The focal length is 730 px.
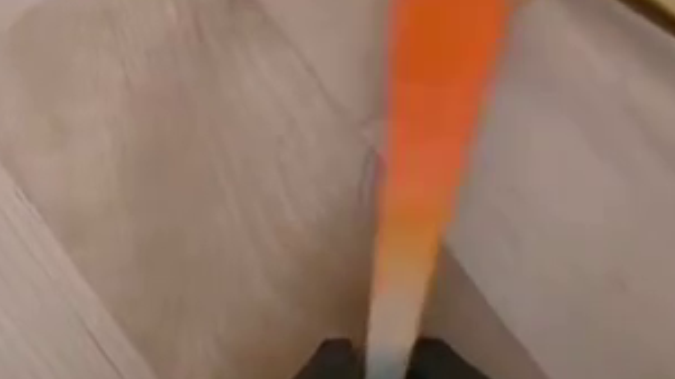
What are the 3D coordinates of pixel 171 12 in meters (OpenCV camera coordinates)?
(-0.026, -0.028, 0.118)

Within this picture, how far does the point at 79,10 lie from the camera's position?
0.386ft

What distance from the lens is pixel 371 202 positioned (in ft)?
0.370

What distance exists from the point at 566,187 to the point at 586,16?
27 mm

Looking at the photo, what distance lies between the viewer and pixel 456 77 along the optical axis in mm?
113

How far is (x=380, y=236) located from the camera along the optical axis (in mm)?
110

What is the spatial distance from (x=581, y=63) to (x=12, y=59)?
0.090 m

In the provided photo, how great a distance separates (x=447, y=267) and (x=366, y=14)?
0.042 metres

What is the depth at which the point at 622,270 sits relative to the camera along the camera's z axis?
0.111 m

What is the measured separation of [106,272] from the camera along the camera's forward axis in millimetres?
111

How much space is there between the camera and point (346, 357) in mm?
96

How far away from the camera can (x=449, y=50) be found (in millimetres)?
114

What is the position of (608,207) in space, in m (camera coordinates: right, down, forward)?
(0.041, 0.003, 0.113)

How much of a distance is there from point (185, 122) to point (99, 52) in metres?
0.018

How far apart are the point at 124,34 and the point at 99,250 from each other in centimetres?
3.4

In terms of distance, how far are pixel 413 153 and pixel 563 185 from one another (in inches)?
0.93

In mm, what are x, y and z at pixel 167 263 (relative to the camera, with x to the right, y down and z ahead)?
(-26, 12, 111)

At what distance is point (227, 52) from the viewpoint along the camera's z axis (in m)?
0.116
